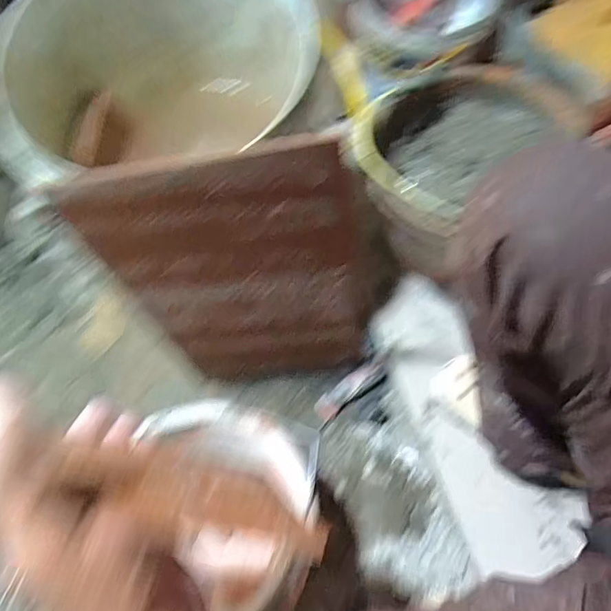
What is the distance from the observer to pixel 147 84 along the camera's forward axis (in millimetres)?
550

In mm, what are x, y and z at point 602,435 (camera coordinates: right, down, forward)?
(224, 99, 329)

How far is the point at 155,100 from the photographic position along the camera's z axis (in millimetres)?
577

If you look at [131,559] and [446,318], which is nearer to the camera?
[131,559]

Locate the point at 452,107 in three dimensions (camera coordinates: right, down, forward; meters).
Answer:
(0.205, -0.276, 0.606)

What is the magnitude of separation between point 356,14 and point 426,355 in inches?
23.31

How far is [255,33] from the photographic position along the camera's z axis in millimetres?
502

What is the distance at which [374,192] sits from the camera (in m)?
0.47

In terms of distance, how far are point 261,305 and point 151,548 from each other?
1.106 feet

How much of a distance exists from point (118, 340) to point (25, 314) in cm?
21.2

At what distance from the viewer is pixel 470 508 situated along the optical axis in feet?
1.87

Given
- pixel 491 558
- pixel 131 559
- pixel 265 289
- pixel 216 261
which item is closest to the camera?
pixel 131 559

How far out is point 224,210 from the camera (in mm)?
364

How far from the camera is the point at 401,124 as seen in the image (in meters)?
0.59

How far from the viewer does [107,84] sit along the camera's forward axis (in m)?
0.55

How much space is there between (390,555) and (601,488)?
0.952 ft

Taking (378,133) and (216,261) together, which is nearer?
(216,261)

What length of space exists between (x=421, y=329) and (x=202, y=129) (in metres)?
0.43

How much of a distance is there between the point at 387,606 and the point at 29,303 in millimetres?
741

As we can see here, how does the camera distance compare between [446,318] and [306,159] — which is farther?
[446,318]

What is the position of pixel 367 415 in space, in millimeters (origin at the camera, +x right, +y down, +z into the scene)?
(89, 159, 630)

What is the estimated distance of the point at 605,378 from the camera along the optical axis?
284 millimetres

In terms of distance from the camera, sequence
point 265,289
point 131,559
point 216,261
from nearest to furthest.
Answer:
point 131,559 → point 216,261 → point 265,289
